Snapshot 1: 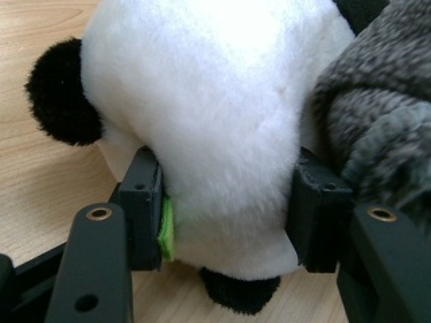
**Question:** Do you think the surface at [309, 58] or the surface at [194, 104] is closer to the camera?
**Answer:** the surface at [194, 104]

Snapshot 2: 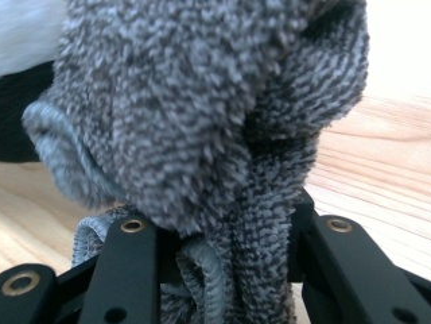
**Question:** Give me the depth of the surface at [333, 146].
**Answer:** roughly 14.9 centimetres

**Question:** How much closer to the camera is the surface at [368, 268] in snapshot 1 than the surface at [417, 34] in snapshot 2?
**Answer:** 11.3 centimetres

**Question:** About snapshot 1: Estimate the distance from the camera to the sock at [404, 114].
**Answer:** roughly 8.5 centimetres

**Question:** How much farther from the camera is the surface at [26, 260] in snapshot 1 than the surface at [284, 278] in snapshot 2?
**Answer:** 3.4 centimetres

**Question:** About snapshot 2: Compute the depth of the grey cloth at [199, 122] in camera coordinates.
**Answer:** roughly 6.2 centimetres

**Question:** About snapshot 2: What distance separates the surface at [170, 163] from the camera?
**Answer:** roughly 6.6 centimetres

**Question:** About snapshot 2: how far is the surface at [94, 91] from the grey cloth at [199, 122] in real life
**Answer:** roughly 3.0 centimetres

